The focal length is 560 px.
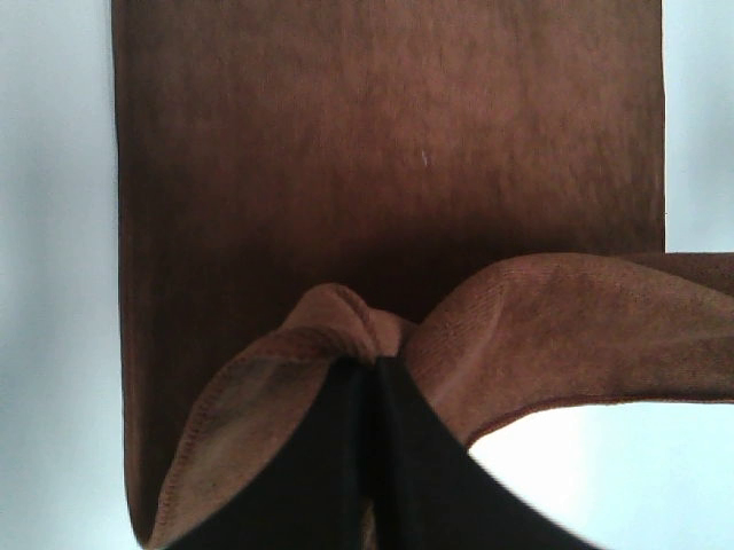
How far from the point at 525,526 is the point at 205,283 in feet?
0.577

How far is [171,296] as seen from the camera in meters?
0.214

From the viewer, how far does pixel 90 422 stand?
0.200 meters

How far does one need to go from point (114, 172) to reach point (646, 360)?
219mm

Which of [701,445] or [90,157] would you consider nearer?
[90,157]

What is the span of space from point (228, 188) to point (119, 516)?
12.6 centimetres

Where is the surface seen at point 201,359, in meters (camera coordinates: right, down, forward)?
(-0.063, 0.042, 0.218)

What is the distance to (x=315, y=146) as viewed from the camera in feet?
0.776

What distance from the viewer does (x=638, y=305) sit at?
8.56 inches

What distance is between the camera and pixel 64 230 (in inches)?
7.70

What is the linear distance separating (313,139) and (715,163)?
0.324m

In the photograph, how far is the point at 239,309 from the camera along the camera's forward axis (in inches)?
8.83

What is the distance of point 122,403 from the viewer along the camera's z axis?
0.679 ft

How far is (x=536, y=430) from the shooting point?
1.037 ft

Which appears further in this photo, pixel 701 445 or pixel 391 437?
pixel 701 445

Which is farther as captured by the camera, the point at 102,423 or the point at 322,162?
the point at 322,162

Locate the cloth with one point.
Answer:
(390, 172)

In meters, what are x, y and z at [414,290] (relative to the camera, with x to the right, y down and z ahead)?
(0.022, 0.018, 0.255)
